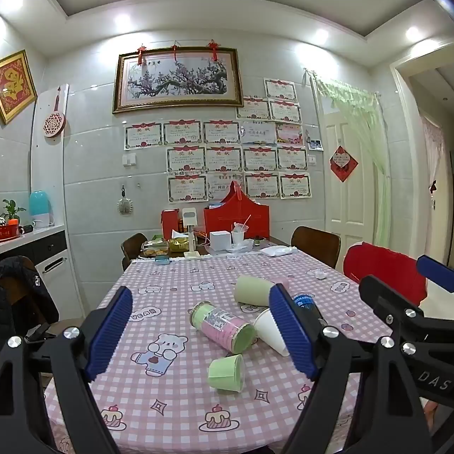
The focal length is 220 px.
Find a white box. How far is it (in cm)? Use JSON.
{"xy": [220, 239], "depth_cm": 113.3}
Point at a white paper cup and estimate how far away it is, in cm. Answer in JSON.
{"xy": [265, 325], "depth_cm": 37.1}
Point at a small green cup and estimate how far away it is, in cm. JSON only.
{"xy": [226, 375], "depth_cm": 26.1}
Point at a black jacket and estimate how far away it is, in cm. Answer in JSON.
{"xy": [24, 312], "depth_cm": 79.3}
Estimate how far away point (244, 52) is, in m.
1.327
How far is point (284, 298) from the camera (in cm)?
9.9
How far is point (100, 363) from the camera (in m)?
0.070
